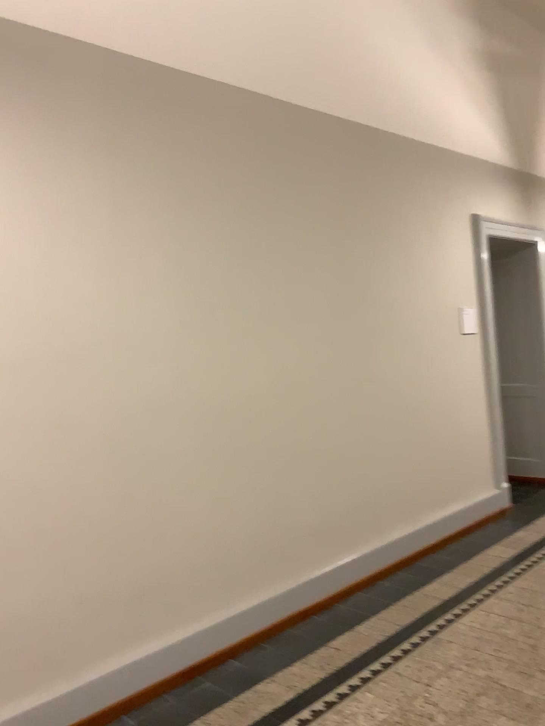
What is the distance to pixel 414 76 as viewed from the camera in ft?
15.1

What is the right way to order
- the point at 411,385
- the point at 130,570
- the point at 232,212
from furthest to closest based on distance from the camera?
1. the point at 411,385
2. the point at 232,212
3. the point at 130,570

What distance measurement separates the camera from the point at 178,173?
10.1ft

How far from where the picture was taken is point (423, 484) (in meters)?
4.43

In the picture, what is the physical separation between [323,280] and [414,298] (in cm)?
101

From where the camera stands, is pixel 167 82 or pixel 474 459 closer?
pixel 167 82

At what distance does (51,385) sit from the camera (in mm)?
2555

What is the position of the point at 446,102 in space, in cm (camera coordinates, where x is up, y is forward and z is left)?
(203, 484, -140)

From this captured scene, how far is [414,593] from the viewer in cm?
358

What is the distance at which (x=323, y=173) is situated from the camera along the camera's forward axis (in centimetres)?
385

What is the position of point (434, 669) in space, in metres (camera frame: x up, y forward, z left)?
(-1.44, 2.76, -0.75)

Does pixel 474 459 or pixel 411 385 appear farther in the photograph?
pixel 474 459

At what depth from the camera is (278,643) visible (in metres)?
3.10

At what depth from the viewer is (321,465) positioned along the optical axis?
3.69m

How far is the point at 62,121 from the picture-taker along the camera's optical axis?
8.68ft

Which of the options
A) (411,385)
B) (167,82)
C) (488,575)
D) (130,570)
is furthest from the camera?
(411,385)

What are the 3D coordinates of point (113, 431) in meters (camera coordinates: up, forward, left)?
(-0.35, 2.75, 0.72)

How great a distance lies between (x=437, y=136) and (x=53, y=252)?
339 centimetres

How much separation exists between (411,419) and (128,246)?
247cm

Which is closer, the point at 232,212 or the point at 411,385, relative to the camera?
the point at 232,212

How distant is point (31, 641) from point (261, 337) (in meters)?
1.83

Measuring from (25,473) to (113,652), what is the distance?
92 centimetres

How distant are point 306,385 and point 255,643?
1.44 meters
